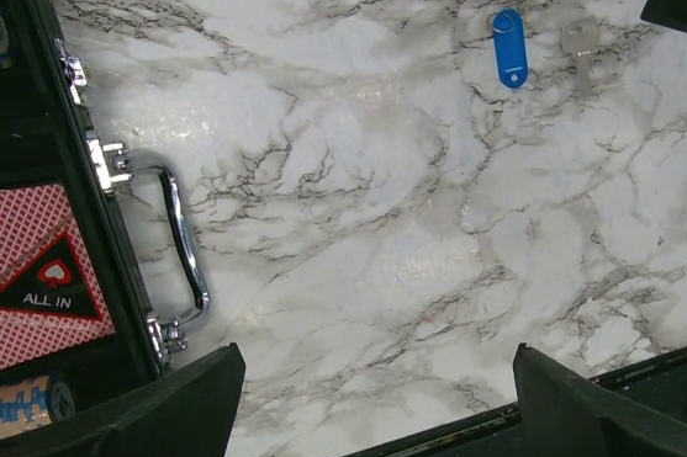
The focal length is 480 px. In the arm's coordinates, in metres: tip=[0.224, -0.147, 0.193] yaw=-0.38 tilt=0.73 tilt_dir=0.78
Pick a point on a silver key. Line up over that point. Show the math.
Silver key: pixel (582, 33)
Going straight down, the gripper lands at: (294, 272)
Offset right in the image ≈ 0.209 m
Offset up in the image ≈ 0.161 m
Image right, in the arm's axes = (cos(yaw), sin(yaw)) = (cos(-0.38), sin(-0.38)) = (0.929, -0.371)
Image up, in the arm's axes = (-sin(yaw), cos(yaw)) = (0.371, 0.929)
Move = offset right × image right + offset up × image up = 0.209 × (0.929, -0.371) + 0.161 × (0.371, 0.929) = (0.254, 0.072) m
Goal = tip + move = (0.224, -0.147) + (0.254, 0.072) = (0.478, -0.075) m
Distance to move = √(0.254² + 0.072²) = 0.264 m
Already lined up (within 0.02 m)? 0.264 ≥ 0.02, so no
